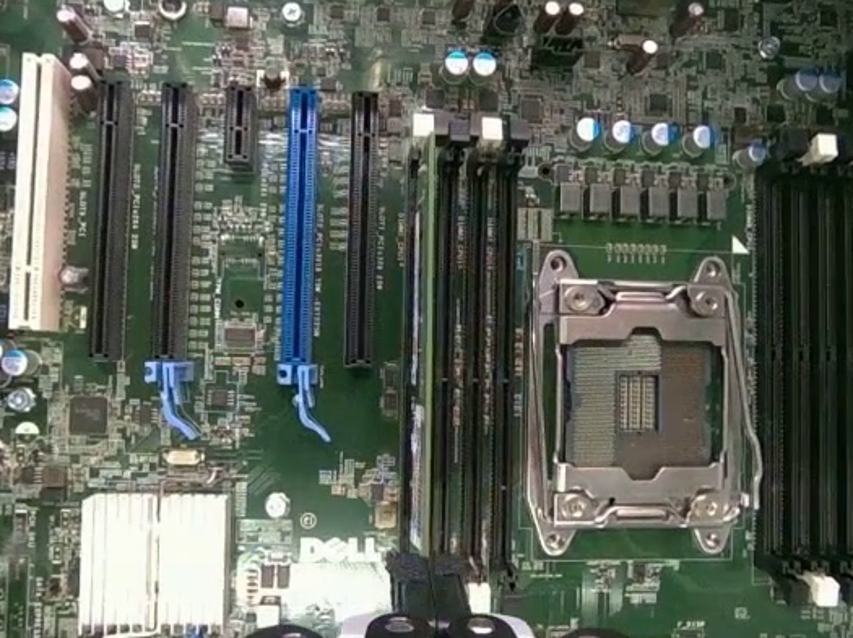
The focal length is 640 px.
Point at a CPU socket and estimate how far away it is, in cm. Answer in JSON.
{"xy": [636, 387], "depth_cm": 22.0}
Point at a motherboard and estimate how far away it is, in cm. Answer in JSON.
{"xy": [423, 265], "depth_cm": 19.4}
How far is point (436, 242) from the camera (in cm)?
21.7
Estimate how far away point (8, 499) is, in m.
0.204
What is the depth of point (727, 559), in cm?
22.2
